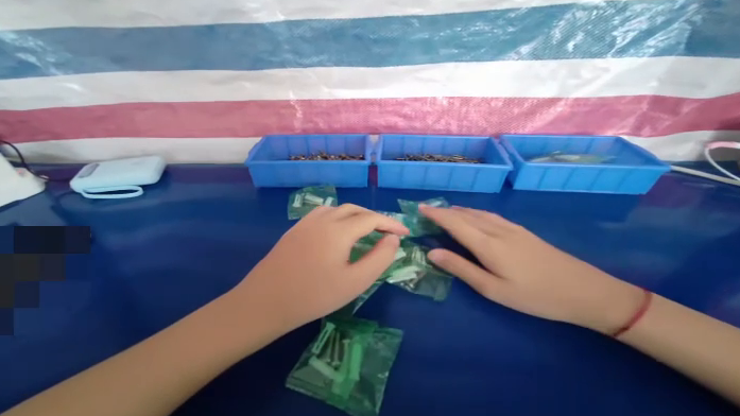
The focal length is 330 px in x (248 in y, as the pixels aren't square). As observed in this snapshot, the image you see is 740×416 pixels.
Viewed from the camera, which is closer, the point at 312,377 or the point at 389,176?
the point at 312,377

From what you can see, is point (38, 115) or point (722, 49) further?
point (38, 115)

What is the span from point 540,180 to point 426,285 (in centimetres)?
22.0

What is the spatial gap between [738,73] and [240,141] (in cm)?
61.2

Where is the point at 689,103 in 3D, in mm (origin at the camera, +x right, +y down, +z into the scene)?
(383, -169, 415)

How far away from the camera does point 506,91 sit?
41.3cm

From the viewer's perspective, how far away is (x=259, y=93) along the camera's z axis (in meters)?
0.423

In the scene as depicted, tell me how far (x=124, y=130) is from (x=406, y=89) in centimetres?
42.9

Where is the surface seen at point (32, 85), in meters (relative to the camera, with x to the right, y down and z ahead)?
(-0.460, -0.217, 0.388)

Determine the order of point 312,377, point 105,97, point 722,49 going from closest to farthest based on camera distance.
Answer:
1. point 312,377
2. point 722,49
3. point 105,97

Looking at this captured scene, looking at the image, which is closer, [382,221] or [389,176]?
[382,221]

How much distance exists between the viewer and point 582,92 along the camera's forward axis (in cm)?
40.5

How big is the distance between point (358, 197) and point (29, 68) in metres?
0.491

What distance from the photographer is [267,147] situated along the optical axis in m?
0.437

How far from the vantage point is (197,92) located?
0.419 metres

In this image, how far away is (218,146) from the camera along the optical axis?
0.486 metres

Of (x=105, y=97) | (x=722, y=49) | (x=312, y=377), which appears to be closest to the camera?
(x=312, y=377)

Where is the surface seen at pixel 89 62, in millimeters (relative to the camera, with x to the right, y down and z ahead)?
(-372, -252, 377)

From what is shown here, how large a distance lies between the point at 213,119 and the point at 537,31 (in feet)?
1.453

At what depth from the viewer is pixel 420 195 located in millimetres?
425

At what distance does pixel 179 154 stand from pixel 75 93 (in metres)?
0.174

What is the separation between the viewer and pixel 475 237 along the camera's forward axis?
0.286 m

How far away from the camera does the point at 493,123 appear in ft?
1.454
